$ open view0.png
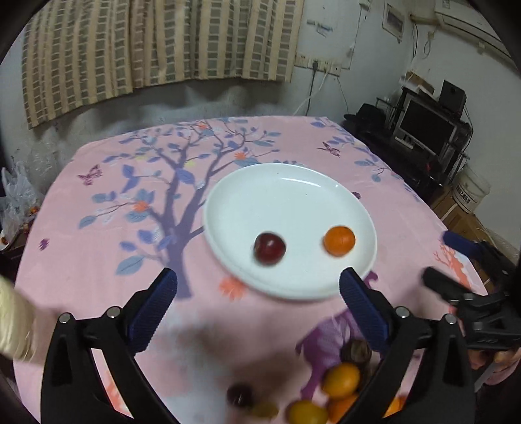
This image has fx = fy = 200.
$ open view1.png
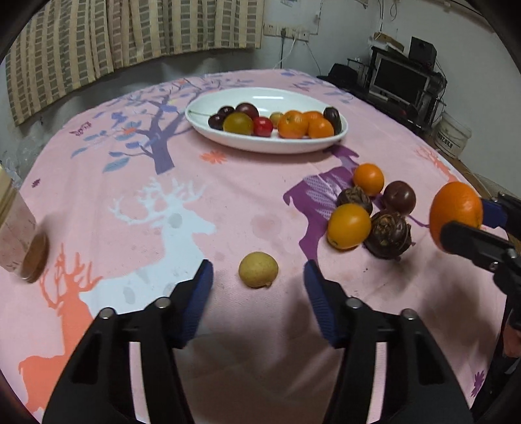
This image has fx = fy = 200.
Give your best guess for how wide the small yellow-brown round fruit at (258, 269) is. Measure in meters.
0.026
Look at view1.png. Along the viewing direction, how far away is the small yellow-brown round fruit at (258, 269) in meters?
0.128
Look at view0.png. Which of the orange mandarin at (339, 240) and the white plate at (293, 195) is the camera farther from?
white plate
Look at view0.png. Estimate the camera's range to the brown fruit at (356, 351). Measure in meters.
0.161
